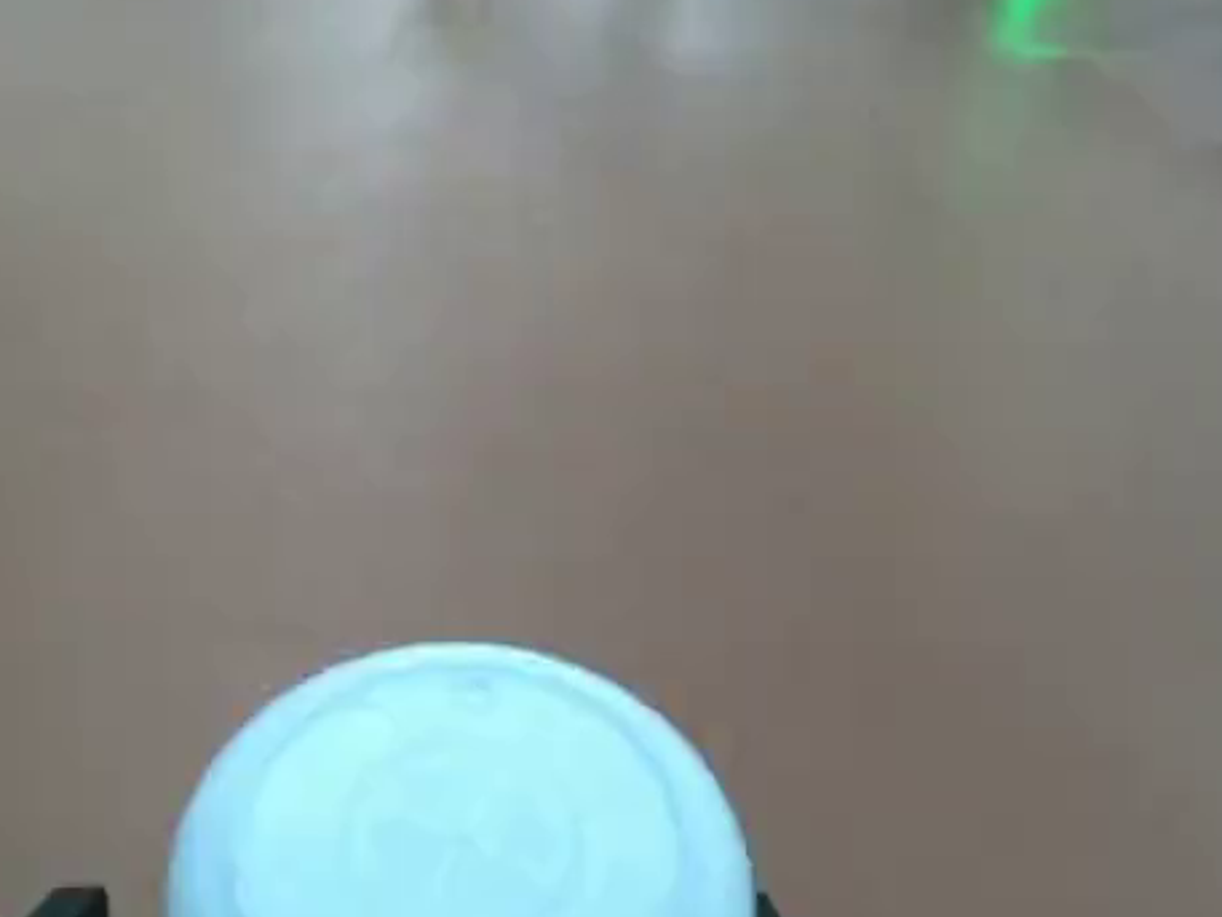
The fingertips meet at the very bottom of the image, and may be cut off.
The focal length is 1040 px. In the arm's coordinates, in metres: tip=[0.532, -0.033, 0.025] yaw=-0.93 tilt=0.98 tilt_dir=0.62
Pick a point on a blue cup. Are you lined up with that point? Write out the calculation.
Blue cup: at (466, 878)
Where the gripper would land, going straight down: (417, 907)
Error right in the picture ≈ 0.007 m
Error up in the picture ≈ -0.028 m (measured in the arm's xy plane; from this camera angle, the point appears above the landing spot)
Picture right, in the arm's axes = (cos(yaw), sin(yaw)) = (cos(-0.93), sin(-0.93)) = (0.598, -0.802)
Picture up, in the arm's axes = (-sin(yaw), cos(yaw)) = (0.802, 0.598)
Move = error right * picture right + error up * picture up = 0.007 * (0.598, -0.802) + (-0.028) * (0.802, 0.598) = (-0.018, -0.022) m
Goal = tip + move = (0.532, -0.033) + (-0.018, -0.022) = (0.514, -0.055) m
Length of the move = sqrt((-0.018)^2 + (-0.022)^2) = 0.028 m
Lined up (within 0.02 m)? 0.028 >= 0.02, so no
